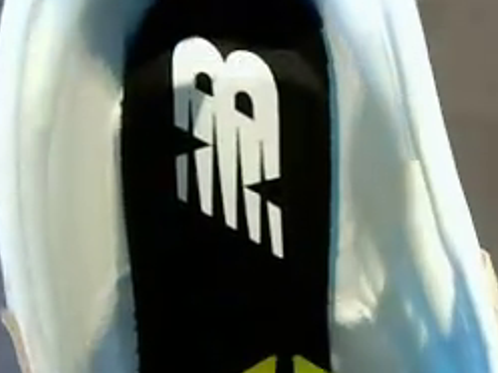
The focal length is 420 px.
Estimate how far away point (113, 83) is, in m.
0.102
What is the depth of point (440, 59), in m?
0.157
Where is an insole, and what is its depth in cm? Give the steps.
Location: (225, 111)
Edge pixels: (124, 211), (329, 205)
Size in the image = sqrt((329 - 124)^2 + (211 - 205)^2) = 205 px
Real size: about 5.5 cm
Distance = focal length * real size / size in the image = 420 * 5.5 / 205 = 11.3 cm
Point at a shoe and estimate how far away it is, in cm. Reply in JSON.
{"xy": [225, 183], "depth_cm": 11.0}
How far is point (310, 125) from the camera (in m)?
0.108
